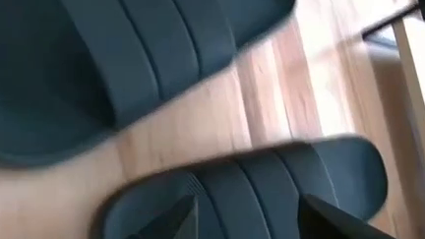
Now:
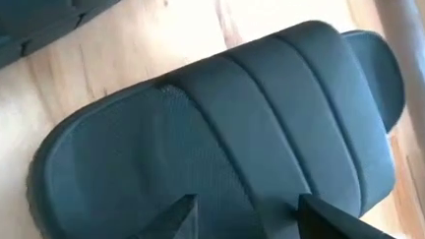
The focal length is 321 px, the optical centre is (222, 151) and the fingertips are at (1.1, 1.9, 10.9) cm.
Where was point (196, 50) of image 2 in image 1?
[226, 135]
